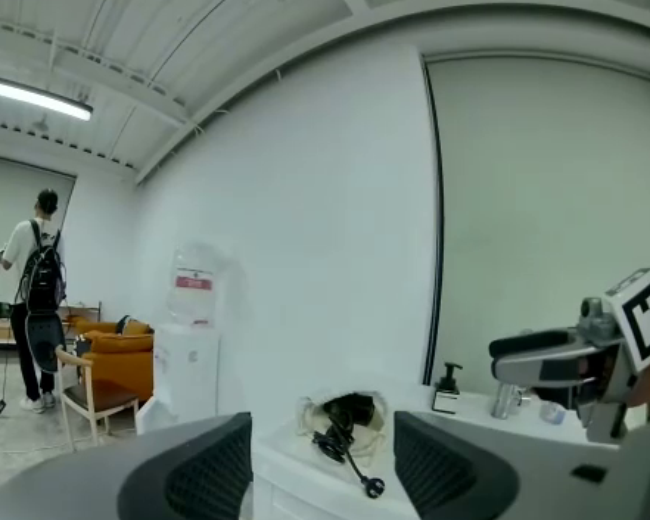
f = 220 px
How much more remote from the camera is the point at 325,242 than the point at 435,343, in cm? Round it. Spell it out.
eighteen centimetres
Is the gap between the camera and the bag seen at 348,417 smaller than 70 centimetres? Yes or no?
yes
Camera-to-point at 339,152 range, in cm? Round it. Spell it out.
one hundred four centimetres
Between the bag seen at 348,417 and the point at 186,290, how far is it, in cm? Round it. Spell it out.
one hundred eight centimetres
